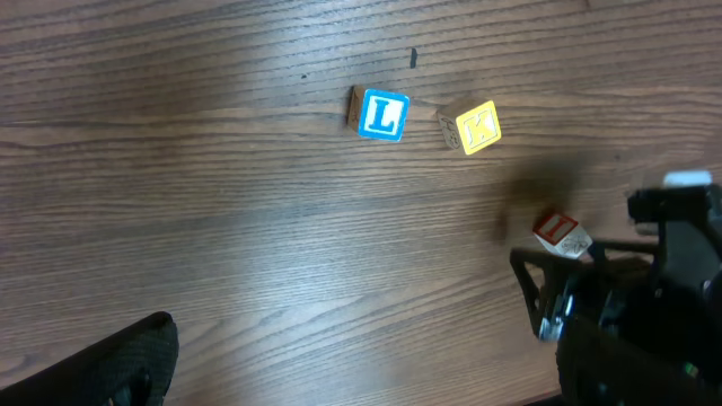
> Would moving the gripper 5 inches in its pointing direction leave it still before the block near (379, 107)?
Yes.
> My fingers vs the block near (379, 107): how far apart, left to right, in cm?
Right: 1.1 centimeters.
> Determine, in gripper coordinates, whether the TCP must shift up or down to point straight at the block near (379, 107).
Up.
